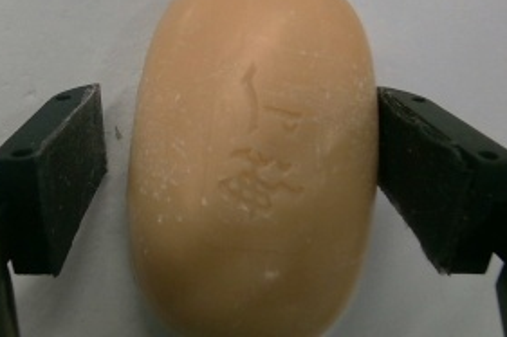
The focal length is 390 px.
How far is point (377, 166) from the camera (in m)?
0.087
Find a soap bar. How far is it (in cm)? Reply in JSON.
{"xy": [251, 170], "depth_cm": 7.3}
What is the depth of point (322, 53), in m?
0.078
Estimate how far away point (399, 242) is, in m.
0.109
